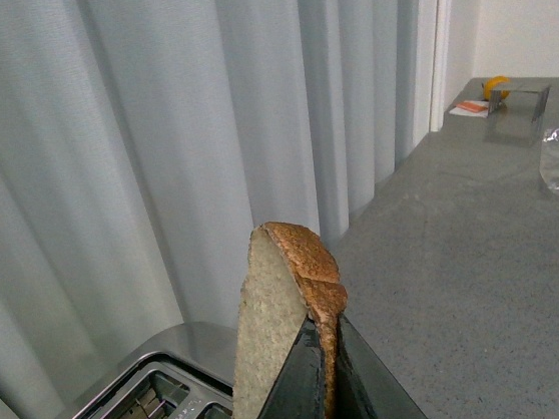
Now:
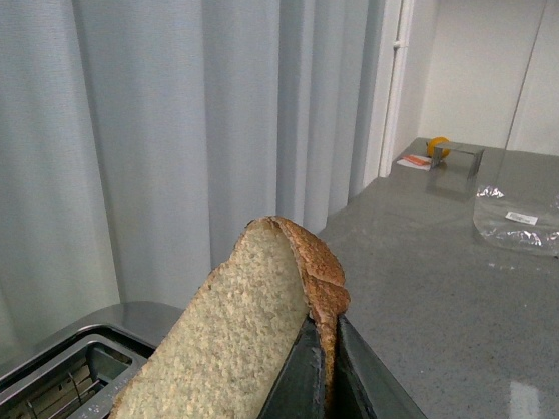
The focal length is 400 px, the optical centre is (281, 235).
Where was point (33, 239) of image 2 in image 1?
[92, 264]
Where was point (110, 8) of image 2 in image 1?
[127, 25]
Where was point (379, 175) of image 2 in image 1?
[430, 130]
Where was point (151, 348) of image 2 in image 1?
[205, 374]
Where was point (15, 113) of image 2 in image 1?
[56, 154]
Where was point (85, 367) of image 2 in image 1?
[150, 390]
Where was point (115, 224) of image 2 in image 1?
[165, 231]
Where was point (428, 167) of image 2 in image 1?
[485, 113]
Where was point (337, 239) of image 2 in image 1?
[388, 208]
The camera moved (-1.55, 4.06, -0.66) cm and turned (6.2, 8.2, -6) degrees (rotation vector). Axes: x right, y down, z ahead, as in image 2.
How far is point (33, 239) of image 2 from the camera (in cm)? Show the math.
Match in image 1: (92, 264)
Lens distortion: small
Without the rotation = (92, 264) rotated by (-6.2, -8.2, 6) degrees = (9, 287)
Shift in y = 287 - 239 = 48 px
Pixels from centre = 287 - 235 = 52 px
Depth = (focal length * move down - pixels from centre * move ahead) / shift = (400 * 4.06 - 52 * (-0.66)) / 48 = (1624 - (-34.32)) / 48 = 1658.32 / 48 = 34.5 cm
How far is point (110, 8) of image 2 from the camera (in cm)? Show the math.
Match in image 1: (127, 25)
Lens distortion: small
Without the rotation = (127, 25) rotated by (-6.2, -8.2, 6) degrees = (89, 49)
Shift in y = 49 - 8 = 41 px
Pixels from centre = 49 - 235 = -186 px
Depth = (focal length * move down - pixels from centre * move ahead) / shift = (400 * 4.06 - (-186) * (-0.66)) / 41 = (1624 - 122.76) / 41 = 1501.24 / 41 = 36.6 cm
